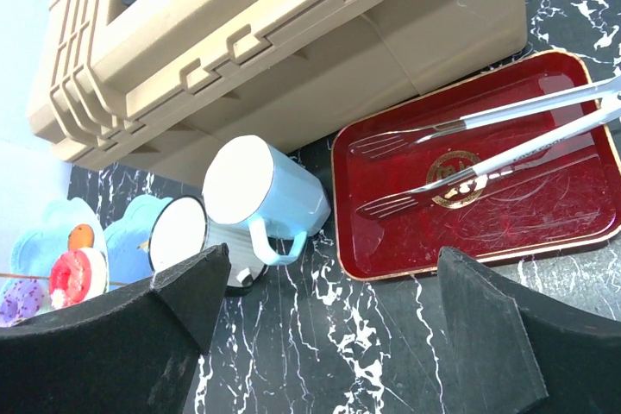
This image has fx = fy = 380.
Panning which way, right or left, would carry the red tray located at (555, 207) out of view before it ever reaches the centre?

Left

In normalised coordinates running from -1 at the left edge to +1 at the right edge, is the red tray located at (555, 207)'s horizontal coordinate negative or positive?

Positive

